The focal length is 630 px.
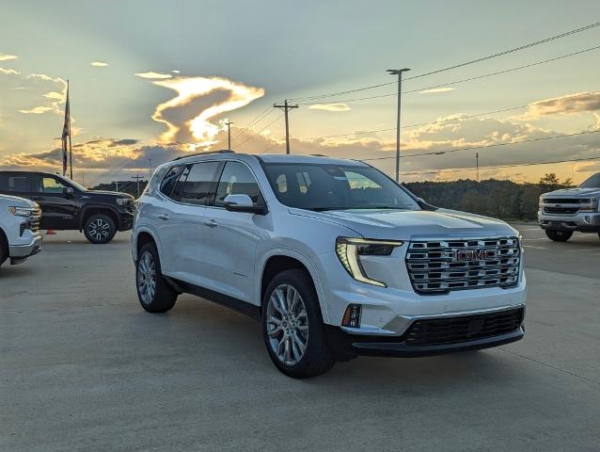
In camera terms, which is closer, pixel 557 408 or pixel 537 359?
pixel 557 408

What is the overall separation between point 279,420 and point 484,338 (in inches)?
69.4

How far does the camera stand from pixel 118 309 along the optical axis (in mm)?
7898

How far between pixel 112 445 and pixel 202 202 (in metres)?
3.33

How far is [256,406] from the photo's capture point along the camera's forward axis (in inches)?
171

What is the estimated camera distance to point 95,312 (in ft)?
25.2

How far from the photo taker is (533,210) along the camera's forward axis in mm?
49344

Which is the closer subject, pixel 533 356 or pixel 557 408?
pixel 557 408

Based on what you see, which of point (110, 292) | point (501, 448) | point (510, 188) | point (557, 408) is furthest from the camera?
point (510, 188)

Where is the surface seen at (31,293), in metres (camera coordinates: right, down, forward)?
(-3.93, 0.98, 9.16)

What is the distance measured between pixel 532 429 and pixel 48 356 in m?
4.09

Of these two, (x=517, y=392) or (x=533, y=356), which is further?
(x=533, y=356)

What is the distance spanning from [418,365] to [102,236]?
1438 centimetres

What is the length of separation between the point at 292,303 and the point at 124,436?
1699mm

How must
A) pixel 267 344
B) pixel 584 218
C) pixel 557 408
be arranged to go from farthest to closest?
pixel 584 218, pixel 267 344, pixel 557 408

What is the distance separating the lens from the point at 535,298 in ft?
29.0

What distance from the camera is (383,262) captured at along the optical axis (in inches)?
177

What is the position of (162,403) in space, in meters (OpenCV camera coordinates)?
(-0.97, 1.24, 4.39)

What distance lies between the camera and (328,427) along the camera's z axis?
3969 millimetres

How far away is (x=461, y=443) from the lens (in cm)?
374

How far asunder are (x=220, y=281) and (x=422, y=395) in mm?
2354

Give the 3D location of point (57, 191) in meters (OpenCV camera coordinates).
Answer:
(-6.91, -0.98, 17.88)

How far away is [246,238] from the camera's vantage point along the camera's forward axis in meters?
5.65
